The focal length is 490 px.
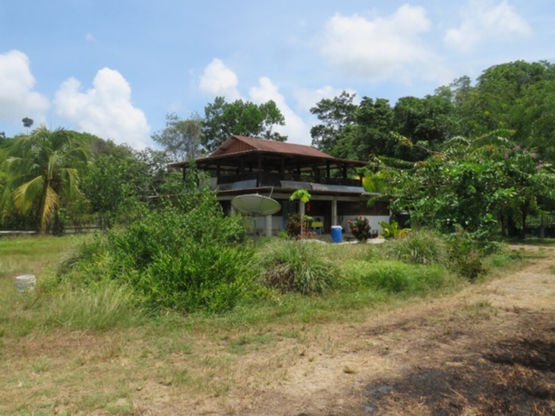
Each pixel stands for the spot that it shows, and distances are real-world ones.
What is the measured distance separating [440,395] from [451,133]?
28158mm

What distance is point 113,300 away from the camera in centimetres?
697

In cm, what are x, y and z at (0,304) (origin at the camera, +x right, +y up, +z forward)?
(-453, -158, 794)

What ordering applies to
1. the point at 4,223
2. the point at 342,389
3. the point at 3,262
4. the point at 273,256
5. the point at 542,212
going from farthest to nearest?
the point at 4,223
the point at 542,212
the point at 3,262
the point at 273,256
the point at 342,389

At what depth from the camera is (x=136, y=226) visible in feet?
30.1

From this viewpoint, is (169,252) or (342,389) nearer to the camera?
(342,389)

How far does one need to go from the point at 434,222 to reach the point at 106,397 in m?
11.1

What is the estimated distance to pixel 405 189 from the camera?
49.7 ft

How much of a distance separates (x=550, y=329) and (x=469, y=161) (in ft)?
28.1

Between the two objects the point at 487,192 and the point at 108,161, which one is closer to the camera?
the point at 487,192

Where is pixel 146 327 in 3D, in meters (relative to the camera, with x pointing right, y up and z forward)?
(-1.74, -1.59, 6.50)

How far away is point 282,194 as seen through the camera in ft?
78.1

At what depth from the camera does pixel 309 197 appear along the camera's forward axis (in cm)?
2256

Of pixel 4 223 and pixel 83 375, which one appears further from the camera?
pixel 4 223

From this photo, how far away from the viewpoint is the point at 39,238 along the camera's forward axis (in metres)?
25.6

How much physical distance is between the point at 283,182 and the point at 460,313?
17.2m

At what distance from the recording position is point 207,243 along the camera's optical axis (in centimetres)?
883

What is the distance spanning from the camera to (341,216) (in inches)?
1105

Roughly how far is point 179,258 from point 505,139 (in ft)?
38.4

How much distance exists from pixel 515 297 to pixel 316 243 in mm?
3750

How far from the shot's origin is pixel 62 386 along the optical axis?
4.44 metres

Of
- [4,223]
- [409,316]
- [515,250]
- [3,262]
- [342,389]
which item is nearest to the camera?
[342,389]

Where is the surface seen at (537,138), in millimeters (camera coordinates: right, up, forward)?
(11922, 3210, 22721)
